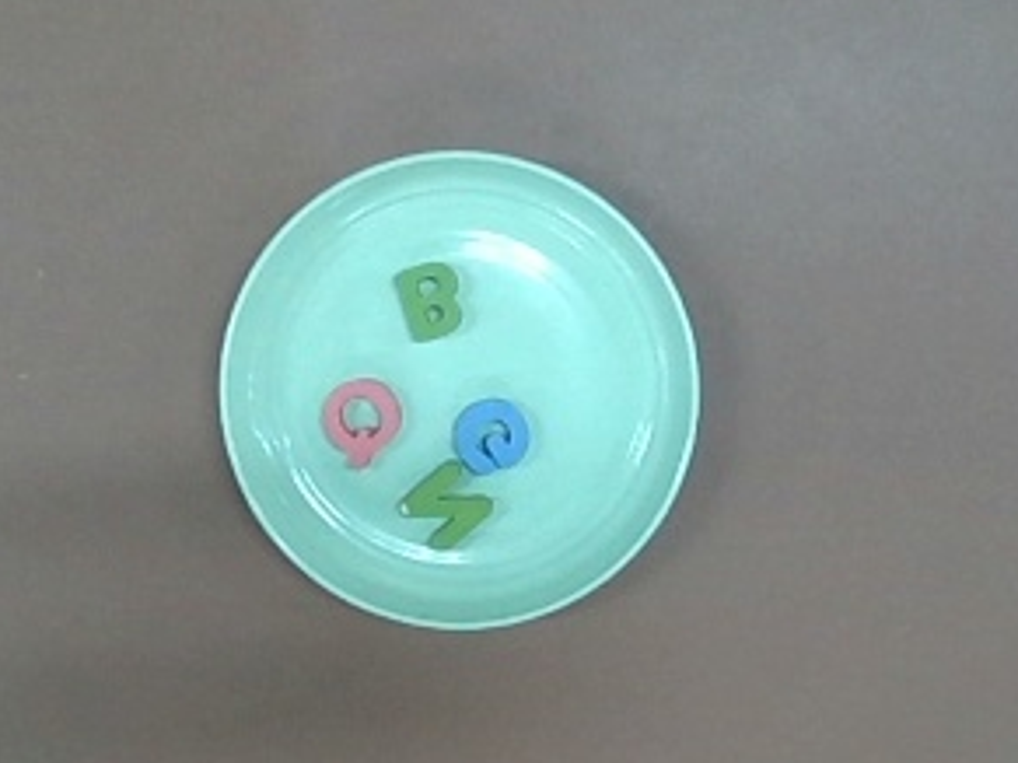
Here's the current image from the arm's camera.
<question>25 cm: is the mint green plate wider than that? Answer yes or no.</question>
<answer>no</answer>
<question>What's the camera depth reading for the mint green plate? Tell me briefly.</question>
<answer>Looking through the camera, the mint green plate is about 57.4 cm away.</answer>
